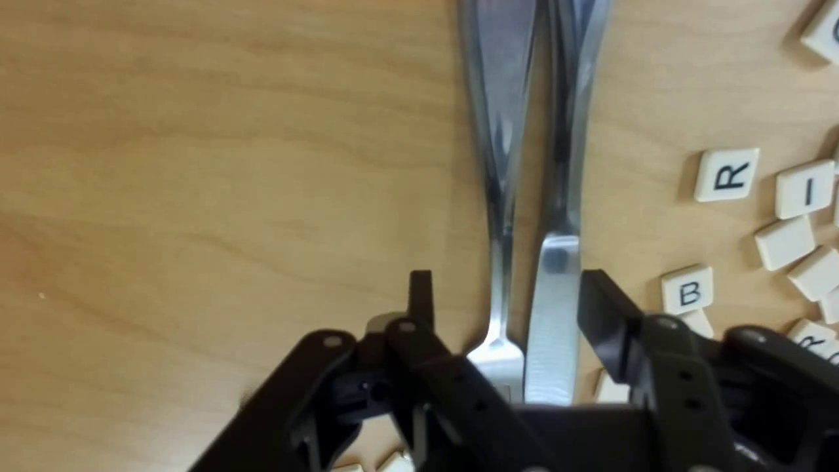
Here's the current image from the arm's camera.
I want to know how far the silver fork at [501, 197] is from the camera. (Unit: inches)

Maybe 6.5 inches.

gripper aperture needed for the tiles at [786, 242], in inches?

0.8 inches or so.

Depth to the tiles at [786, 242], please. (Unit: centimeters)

Its depth is about 18.5 centimeters.

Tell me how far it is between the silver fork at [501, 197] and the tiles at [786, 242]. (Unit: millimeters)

~116 millimeters

